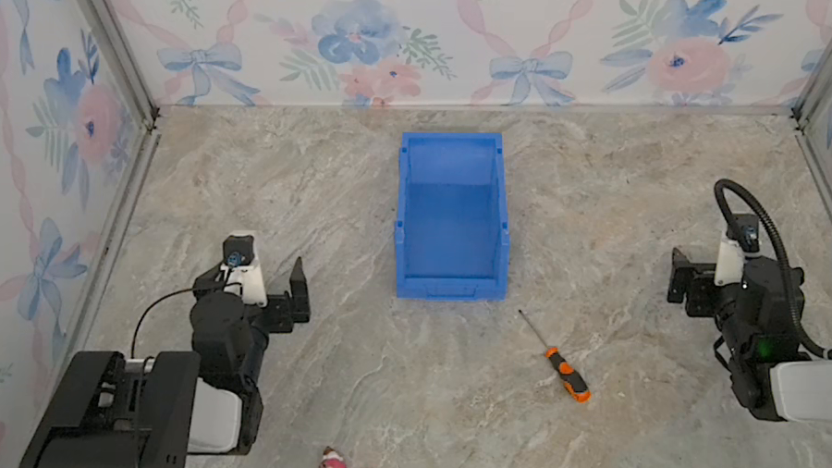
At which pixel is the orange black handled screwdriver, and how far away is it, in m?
(561, 366), 0.916 m
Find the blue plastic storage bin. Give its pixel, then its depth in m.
(451, 237), 1.086 m
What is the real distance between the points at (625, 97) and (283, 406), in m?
0.781
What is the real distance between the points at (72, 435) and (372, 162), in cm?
72.0
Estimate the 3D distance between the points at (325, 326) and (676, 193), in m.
0.591
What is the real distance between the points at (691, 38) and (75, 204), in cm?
101.9
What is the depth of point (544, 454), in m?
0.859
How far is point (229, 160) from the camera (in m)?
1.155
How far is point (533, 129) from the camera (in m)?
1.200
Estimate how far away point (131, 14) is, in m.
1.106
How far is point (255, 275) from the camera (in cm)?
81.7
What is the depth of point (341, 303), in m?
0.986
